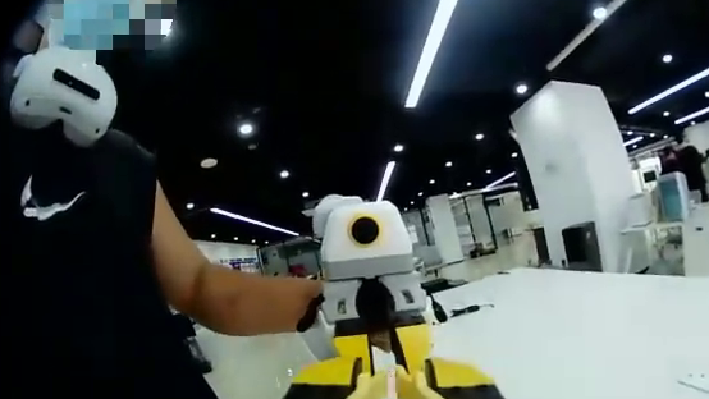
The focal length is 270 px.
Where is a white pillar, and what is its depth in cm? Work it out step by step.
Location: (444, 228)
Endpoints: (436, 195), (451, 263)
Size in the image = sqrt((451 - 436)^2 + (263 - 195)^2) = 70 px
Real size ≈ 148.2 cm
Depth = focal length * real size / size in the image = 270 * 148.2 / 70 = 571.6 cm
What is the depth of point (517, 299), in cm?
117.6
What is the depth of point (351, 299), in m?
0.20
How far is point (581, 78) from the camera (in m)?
2.35
